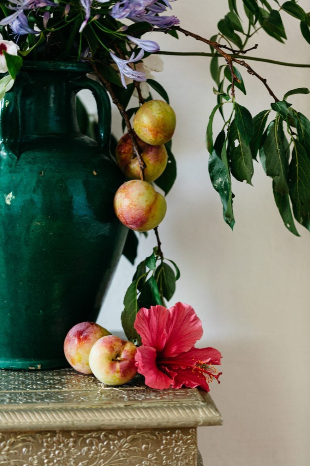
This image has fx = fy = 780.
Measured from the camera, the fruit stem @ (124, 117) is 85.9 centimetres away.
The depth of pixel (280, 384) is 113.2 centimetres.
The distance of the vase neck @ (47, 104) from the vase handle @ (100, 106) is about 6.1 centimetres.
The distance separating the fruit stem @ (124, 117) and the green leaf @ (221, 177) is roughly 13.2 centimetres.
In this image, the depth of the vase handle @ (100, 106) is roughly 88.6 centimetres.
